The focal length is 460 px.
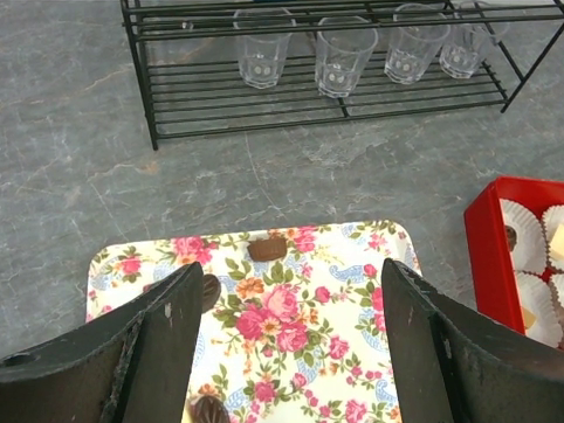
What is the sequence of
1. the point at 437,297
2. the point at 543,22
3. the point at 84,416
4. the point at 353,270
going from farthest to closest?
the point at 543,22 > the point at 353,270 > the point at 437,297 > the point at 84,416

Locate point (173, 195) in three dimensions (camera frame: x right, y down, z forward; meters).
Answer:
(-0.107, -0.016, 0.460)

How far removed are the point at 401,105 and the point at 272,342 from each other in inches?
12.74

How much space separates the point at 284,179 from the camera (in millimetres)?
482

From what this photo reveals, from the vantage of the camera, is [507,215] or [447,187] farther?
[447,187]

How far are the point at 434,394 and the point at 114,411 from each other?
62mm

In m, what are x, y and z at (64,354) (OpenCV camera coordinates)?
(-0.036, 0.024, 0.077)

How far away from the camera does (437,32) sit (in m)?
0.496

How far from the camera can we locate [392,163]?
50.7 cm

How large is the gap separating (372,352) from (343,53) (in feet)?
0.985

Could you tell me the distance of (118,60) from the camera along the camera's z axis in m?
0.541

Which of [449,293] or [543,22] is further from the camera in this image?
[543,22]

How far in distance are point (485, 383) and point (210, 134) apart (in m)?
0.458

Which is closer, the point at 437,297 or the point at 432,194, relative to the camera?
the point at 437,297

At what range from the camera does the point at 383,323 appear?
1.351ft

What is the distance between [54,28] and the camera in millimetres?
556

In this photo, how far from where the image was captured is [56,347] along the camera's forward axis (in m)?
0.081

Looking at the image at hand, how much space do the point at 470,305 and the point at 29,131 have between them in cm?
47.8

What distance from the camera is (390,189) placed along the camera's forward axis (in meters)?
0.489

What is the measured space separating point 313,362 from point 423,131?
301mm

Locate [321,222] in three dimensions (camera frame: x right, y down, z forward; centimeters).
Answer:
(4.0, 1.1, 46.1)

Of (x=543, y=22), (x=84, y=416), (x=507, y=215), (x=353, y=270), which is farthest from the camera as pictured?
(x=543, y=22)

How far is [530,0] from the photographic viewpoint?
2.250 ft
